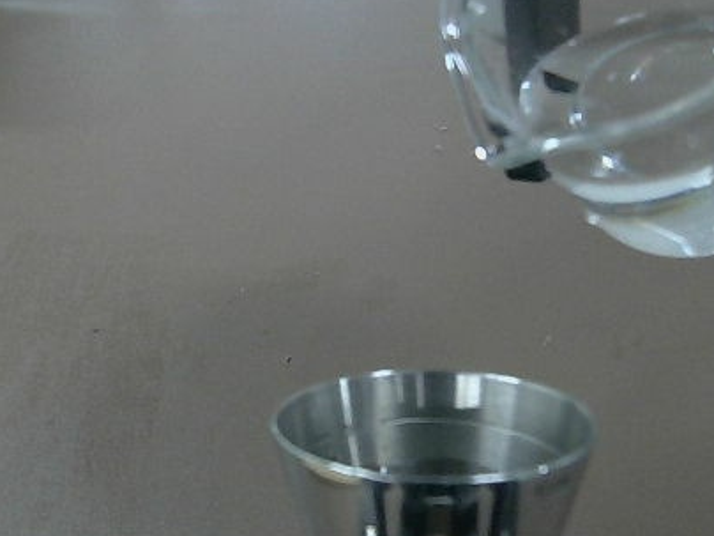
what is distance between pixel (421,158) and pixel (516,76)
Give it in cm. 33.8 cm
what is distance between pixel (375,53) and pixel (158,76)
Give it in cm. 15.5 cm
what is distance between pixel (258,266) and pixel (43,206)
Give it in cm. 14.9 cm
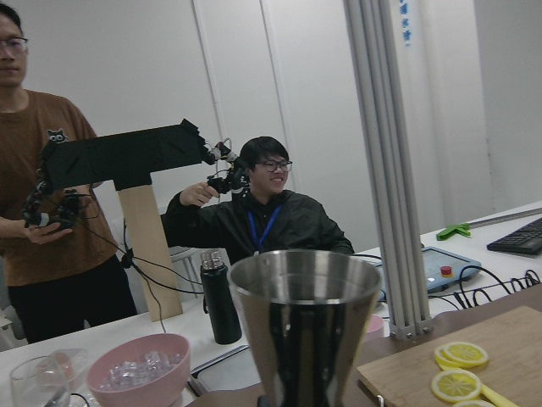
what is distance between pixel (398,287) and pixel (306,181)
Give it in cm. 210.0 cm
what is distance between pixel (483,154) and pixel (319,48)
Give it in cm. 124.7 cm
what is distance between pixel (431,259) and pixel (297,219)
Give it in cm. 62.5 cm
